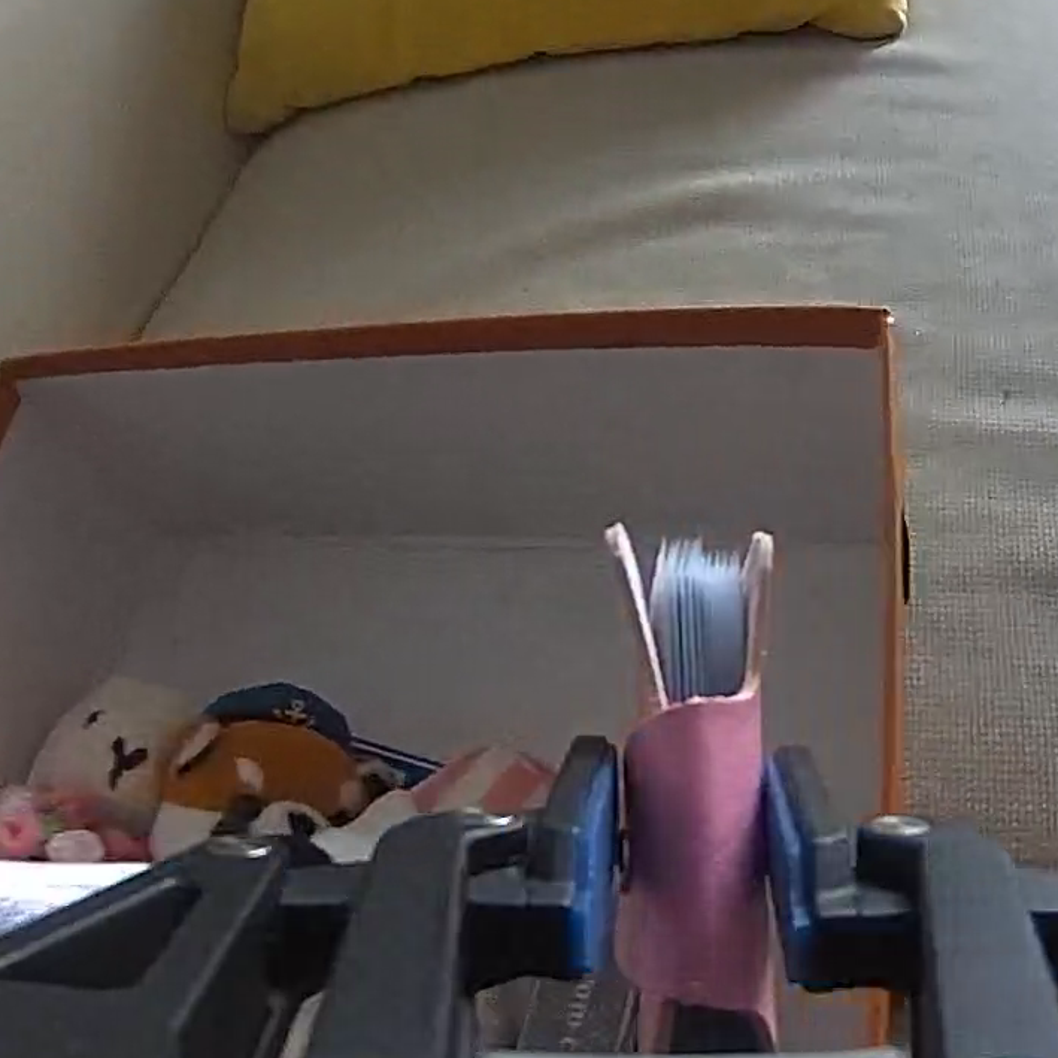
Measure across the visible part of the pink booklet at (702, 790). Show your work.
True size ≈ 1.6 cm
Opposite edges: (626, 791), (763, 790)
Size in pixels = √((763 − 626)² + (791 − 790)²) = 137 px
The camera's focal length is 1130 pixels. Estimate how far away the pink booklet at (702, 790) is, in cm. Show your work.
Depth = focal length × true size / size in pixels = 1130 × 1.6 / 137 = 13.2 cm
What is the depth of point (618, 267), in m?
0.52
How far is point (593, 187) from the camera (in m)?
0.57
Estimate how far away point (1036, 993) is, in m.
0.07
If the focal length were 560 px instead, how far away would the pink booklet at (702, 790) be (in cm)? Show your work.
Depth = focal length × true size / size in pixels = 560 × 1.6 / 137 = 6.5 cm
